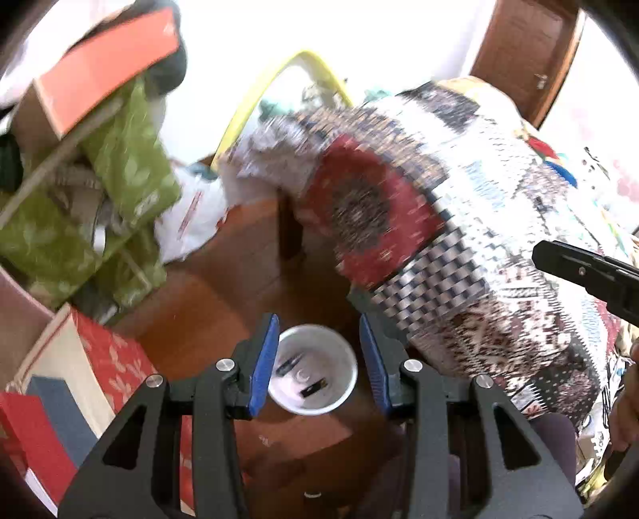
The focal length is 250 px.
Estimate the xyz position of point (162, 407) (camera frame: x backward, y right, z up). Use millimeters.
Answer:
(-54, -49, -47)

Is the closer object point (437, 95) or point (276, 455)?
point (276, 455)

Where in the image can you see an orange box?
[108,68]

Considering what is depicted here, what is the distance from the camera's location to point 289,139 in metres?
0.370

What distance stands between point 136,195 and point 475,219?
0.585m

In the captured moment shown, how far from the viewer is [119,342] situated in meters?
0.427

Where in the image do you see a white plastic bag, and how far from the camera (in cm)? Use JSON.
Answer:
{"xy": [196, 216], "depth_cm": 69.4}

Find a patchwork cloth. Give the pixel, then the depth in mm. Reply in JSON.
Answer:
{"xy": [459, 208], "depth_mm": 305}

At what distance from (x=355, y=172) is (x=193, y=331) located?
61.7 centimetres

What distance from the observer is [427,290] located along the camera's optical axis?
0.330 m

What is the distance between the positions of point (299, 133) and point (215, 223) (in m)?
0.544

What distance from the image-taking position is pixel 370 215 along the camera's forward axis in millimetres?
341

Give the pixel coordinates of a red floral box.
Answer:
(108, 371)

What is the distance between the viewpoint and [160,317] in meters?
0.628

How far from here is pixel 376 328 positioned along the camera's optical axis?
0.103 m

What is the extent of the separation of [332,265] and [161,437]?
76.6 cm

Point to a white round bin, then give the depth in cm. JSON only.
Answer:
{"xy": [314, 371], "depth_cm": 59.3}

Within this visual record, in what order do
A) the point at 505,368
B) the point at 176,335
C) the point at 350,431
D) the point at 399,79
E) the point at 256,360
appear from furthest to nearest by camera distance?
the point at 399,79 → the point at 176,335 → the point at 350,431 → the point at 505,368 → the point at 256,360

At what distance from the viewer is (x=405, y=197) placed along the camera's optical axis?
306 mm

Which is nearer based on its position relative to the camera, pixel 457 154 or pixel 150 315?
pixel 457 154

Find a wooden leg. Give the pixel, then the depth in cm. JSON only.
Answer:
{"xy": [290, 232], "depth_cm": 65.2}

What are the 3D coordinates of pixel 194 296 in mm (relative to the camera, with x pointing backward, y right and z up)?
(-685, -389, -121)

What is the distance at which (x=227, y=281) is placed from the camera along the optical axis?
0.727 meters
